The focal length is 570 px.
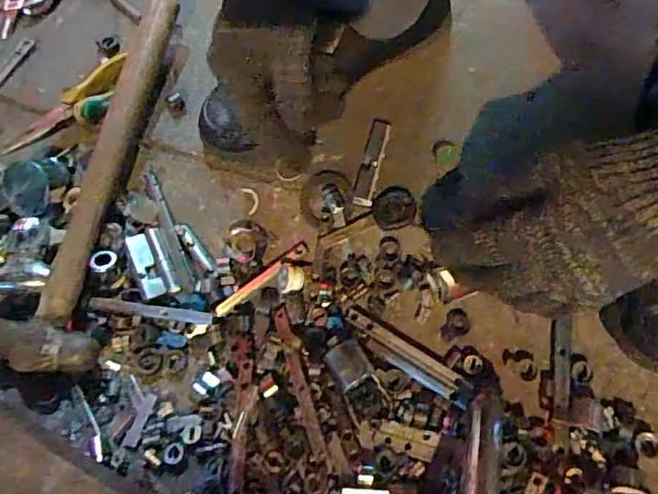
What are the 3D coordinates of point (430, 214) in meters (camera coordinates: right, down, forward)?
(0.078, -0.026, 0.433)

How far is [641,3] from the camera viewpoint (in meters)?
0.51

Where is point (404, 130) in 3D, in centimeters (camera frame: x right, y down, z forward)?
(6.4, -9.9, 46.5)

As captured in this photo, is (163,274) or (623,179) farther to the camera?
(163,274)

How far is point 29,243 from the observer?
467 millimetres

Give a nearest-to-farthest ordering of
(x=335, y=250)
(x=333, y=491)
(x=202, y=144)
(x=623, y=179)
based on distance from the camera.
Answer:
(x=623, y=179) < (x=333, y=491) < (x=335, y=250) < (x=202, y=144)

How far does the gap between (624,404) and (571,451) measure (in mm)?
48

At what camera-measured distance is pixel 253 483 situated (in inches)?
16.06

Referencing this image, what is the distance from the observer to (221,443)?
1.382 feet

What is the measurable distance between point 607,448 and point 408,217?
20.1 centimetres

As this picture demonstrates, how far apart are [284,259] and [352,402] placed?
0.380 feet

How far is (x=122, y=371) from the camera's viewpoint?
0.45m

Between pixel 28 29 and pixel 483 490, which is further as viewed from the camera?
pixel 28 29

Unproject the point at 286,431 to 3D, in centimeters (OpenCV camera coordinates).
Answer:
(-2.7, 12.1, 41.4)

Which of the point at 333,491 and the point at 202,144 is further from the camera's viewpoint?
the point at 202,144

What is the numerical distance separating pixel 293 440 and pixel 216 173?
8.50 inches

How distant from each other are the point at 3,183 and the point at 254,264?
0.24m

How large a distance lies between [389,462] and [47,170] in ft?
1.19

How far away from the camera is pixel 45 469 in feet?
1.27

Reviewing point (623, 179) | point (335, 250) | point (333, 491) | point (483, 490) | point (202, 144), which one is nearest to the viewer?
point (623, 179)

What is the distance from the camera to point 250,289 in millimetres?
455

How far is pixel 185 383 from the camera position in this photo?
444 mm

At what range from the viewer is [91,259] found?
460 millimetres
